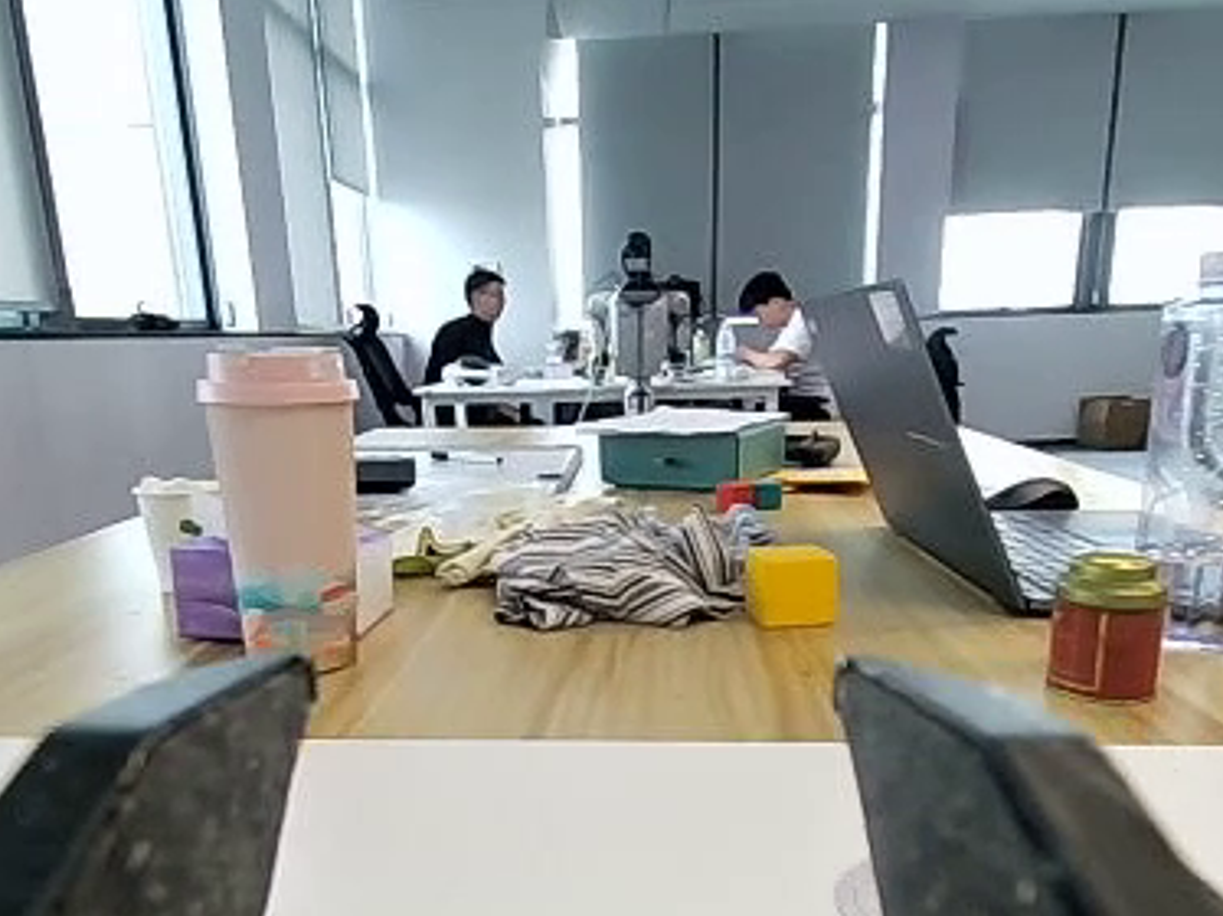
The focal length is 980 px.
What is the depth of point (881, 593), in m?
0.67
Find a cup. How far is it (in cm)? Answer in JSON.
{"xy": [286, 502], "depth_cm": 52.4}
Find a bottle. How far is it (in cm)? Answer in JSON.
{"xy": [1208, 443], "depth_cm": 53.1}
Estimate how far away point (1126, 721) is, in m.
0.46
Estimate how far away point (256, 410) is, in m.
0.51
